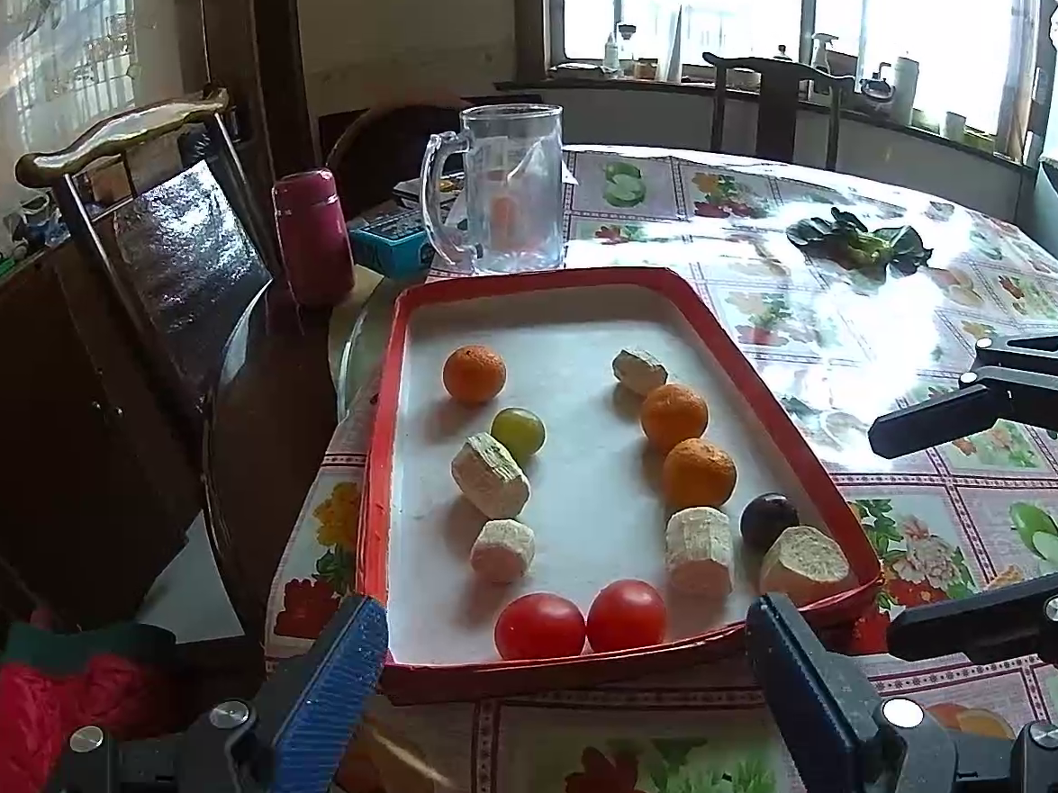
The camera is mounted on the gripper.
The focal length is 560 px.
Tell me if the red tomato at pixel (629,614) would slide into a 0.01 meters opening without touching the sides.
No
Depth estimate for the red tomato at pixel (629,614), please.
0.193 meters
